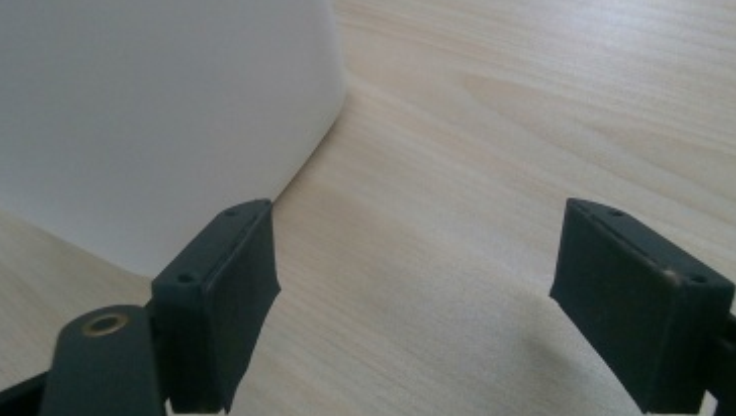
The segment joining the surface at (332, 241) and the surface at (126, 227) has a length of 60 mm.
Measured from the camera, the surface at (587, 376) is 117 mm away.
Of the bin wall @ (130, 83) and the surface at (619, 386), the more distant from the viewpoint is the surface at (619, 386).
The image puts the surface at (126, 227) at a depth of 114 mm.
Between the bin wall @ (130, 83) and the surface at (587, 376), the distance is 132 mm.
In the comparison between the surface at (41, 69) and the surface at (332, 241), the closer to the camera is the surface at (41, 69).
